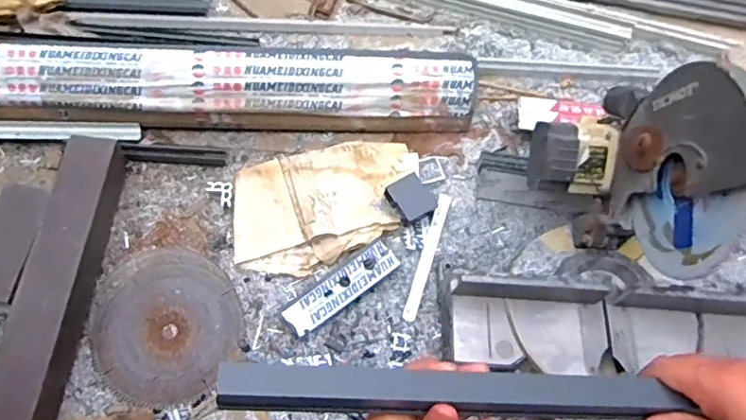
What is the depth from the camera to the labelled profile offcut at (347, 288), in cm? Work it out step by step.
Opposite edges: (289, 325), (392, 250)
True size across the view ≈ 21.4 cm
Size in pixels = sqrt((392 - 289)^2 + (325 - 250)^2) = 127 px
Focal length ≈ 570 px
Depth = focal length * true size / size in pixels = 570 * 21.4 / 127 = 96.0 cm
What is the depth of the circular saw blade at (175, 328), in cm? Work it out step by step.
Opposite edges: (160, 248), (160, 409)
True size across the view ≈ 26.5 cm
Size in pixels = 409 - 248 = 161 px
Depth = focal length * true size / size in pixels = 570 * 26.5 / 161 = 93.8 cm
